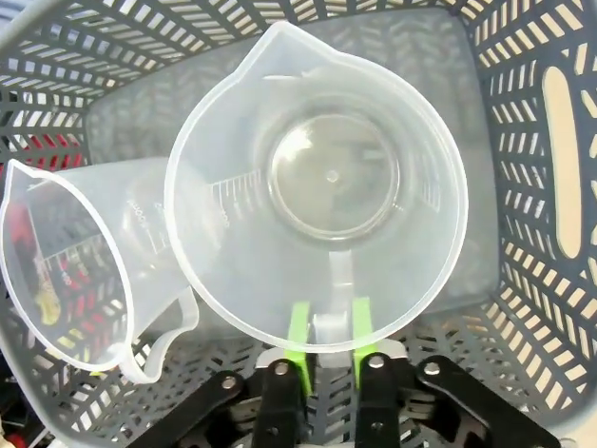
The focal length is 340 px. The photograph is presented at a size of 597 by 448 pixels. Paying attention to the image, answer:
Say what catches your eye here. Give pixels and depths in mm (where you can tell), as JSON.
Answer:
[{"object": "clear plastic measuring beaker", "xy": [317, 175]}, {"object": "grey lattice basket", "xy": [535, 139], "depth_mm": 137}]

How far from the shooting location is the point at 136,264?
0.405ft

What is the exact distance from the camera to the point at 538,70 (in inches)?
4.58

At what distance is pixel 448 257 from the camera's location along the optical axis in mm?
98

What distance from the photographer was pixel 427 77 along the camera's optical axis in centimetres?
18.7

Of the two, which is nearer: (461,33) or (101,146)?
(461,33)

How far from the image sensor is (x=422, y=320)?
21.9 centimetres

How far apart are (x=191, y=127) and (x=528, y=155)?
0.520 ft

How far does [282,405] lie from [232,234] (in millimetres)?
81

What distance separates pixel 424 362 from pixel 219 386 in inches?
2.57

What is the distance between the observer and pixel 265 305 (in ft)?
0.43

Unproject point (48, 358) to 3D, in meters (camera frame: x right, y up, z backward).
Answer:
(-0.157, -0.083, -0.165)

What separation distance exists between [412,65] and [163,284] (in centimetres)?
18.4

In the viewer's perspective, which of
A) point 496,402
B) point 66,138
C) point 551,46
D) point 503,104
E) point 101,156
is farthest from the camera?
point 101,156

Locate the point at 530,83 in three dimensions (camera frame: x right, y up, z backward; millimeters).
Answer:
(108, 66, -126)

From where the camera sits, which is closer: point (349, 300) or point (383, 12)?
point (349, 300)

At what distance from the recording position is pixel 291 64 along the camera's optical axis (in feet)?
0.34

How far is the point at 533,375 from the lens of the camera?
13.7cm
